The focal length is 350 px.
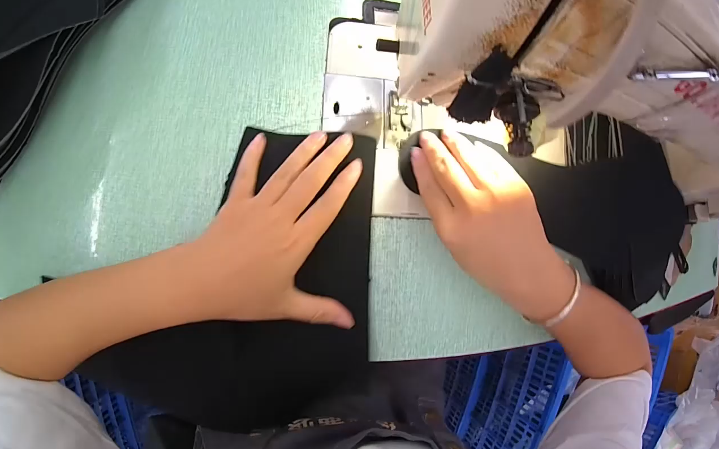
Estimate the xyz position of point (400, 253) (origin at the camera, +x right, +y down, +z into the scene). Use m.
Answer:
(0.033, 0.024, 0.277)

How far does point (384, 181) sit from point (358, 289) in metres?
0.09

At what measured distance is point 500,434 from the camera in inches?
24.05

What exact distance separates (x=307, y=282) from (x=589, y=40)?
0.23m

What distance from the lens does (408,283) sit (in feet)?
0.91

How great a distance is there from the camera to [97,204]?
0.775ft

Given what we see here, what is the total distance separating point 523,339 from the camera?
0.950 ft

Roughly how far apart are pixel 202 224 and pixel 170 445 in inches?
10.30

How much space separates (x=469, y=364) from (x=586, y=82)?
842 millimetres

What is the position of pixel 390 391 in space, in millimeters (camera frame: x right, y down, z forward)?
(40, 213, 406)

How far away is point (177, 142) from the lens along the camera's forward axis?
251 millimetres

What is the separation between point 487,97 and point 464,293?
19.2 centimetres

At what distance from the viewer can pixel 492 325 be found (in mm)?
285

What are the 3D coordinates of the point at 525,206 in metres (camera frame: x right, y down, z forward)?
(0.110, -0.010, 0.213)

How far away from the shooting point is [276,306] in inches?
8.94

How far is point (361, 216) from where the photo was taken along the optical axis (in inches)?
10.41

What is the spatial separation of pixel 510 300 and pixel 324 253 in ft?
0.46

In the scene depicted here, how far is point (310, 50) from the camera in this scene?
0.903ft
